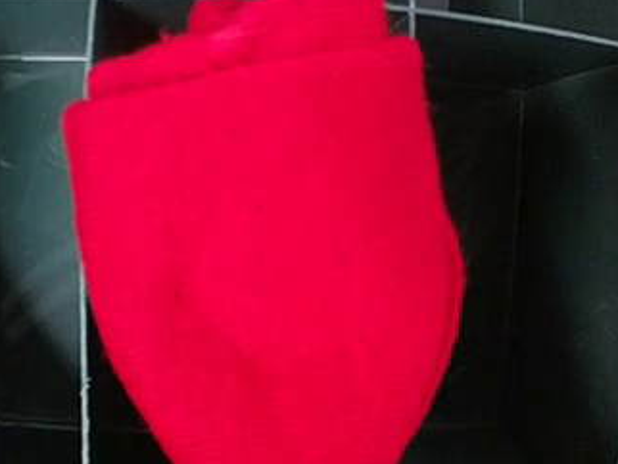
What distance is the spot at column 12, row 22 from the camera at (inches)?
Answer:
5.1 in
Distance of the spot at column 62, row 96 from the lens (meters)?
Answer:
0.172 m
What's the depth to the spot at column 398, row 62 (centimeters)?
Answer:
5.7 cm
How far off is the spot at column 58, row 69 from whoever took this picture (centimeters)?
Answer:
17.1 cm
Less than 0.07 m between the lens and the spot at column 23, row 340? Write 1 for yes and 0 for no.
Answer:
0
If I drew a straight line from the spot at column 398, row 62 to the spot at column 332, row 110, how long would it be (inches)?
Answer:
0.3 in
